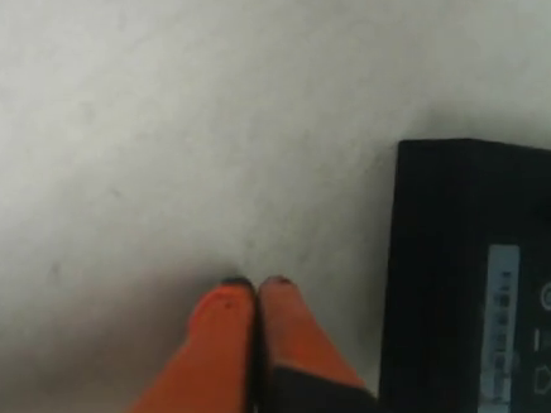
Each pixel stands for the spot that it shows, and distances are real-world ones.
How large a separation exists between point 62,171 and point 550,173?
0.326ft

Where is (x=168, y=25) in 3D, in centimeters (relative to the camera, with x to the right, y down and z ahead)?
(-2.1, -3.5, 11.8)

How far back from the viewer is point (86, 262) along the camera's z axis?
114 mm

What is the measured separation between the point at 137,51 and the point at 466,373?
8.9cm

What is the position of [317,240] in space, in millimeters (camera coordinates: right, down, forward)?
(9, 7, 139)

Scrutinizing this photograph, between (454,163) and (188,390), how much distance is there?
2.95 inches

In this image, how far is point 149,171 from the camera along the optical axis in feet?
0.389

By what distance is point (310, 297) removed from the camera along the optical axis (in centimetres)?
13.9

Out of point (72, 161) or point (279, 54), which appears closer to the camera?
point (72, 161)

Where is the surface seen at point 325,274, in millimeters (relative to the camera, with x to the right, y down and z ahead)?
(11, 15, 141)

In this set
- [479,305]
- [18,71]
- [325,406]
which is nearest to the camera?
[325,406]

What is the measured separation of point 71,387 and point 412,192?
0.260ft

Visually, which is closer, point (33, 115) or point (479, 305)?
point (33, 115)

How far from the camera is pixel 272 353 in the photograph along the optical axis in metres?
0.092

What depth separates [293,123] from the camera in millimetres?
134

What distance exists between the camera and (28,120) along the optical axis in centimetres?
10.6

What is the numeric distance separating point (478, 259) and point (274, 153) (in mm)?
46

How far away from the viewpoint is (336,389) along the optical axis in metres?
0.082

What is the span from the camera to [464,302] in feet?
0.417

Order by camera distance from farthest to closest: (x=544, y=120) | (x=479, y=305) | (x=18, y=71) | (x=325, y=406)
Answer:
(x=544, y=120) → (x=479, y=305) → (x=18, y=71) → (x=325, y=406)

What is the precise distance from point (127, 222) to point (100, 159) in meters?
0.013

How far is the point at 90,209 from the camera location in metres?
0.113
